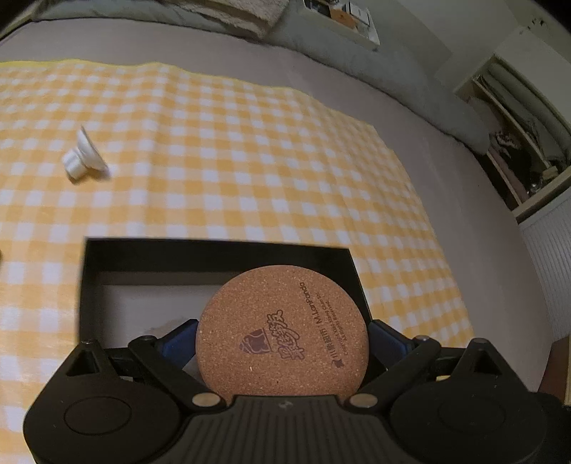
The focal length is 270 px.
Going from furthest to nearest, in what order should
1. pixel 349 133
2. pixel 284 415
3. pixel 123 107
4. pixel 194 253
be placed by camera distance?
pixel 349 133 → pixel 123 107 → pixel 194 253 → pixel 284 415

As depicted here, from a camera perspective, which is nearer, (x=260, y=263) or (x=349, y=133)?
(x=260, y=263)

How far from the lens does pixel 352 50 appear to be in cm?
67.6

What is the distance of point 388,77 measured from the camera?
770 millimetres

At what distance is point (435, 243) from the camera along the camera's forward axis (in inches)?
17.92

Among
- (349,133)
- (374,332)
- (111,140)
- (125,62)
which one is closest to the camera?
(374,332)

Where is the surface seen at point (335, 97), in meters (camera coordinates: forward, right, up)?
(0.571, 0.127, 0.407)

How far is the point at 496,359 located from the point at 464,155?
4.301 feet

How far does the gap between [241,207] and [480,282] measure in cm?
54.9

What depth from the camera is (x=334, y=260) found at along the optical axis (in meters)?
0.227

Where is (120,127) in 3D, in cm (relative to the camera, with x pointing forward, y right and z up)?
(25.3, -20.3, 16.4)

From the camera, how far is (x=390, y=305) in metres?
0.312

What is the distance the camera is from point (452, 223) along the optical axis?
21.49 inches

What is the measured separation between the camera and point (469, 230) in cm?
58.8

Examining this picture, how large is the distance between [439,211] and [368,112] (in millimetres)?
333

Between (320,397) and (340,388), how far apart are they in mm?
61

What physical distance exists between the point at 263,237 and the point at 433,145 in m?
0.839

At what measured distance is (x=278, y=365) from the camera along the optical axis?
0.117 meters

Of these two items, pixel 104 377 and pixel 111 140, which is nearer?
pixel 104 377

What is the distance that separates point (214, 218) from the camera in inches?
10.18

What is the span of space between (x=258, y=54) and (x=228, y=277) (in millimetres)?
615

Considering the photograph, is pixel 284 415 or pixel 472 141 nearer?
pixel 284 415

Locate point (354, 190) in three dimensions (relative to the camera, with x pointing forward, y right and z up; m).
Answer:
(0.389, 0.108, 0.107)
